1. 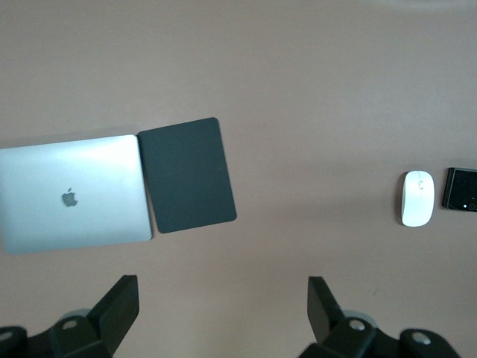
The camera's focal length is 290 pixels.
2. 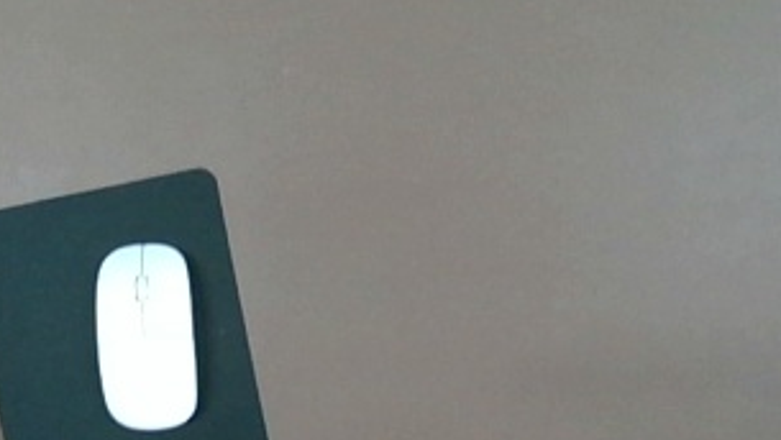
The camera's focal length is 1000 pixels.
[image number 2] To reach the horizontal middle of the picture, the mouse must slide right.
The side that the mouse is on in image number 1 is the right.
